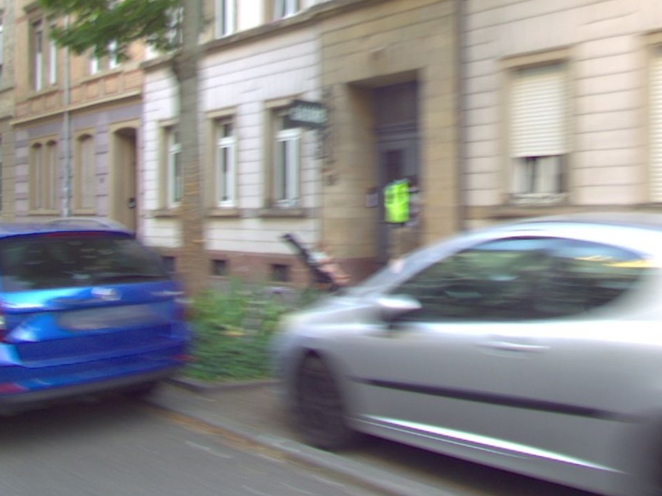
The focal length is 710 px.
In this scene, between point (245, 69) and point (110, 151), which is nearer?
point (245, 69)

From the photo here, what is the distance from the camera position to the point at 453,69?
31.8ft

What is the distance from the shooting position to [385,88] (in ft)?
37.9

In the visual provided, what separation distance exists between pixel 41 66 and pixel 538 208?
683 inches

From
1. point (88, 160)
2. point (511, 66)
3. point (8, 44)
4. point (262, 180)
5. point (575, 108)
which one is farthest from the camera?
point (8, 44)

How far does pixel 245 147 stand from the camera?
13750 millimetres

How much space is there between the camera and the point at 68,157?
2028 centimetres

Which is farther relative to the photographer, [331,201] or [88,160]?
[88,160]

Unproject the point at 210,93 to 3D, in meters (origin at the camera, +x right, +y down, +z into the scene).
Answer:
(-2.39, -3.07, 14.78)

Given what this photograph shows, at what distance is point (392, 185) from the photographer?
11983 millimetres

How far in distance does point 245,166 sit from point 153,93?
4.32 meters

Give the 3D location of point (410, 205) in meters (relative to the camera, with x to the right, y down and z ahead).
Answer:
(1.19, -0.60, 10.45)

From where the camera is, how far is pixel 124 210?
18.7 m

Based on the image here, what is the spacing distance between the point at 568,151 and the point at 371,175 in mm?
4060

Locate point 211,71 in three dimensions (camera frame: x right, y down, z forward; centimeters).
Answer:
(-239, -351, 1481)

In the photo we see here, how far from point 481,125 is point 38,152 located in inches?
658

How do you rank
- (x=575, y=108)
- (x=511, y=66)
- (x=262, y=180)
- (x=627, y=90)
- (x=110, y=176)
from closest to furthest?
(x=627, y=90) → (x=575, y=108) → (x=511, y=66) → (x=262, y=180) → (x=110, y=176)

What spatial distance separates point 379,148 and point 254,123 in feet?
9.65

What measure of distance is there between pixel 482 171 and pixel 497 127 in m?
0.63

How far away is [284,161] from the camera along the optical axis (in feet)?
45.2

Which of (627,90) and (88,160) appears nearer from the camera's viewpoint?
(627,90)

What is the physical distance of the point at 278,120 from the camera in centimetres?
1349

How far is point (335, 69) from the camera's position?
38.0ft
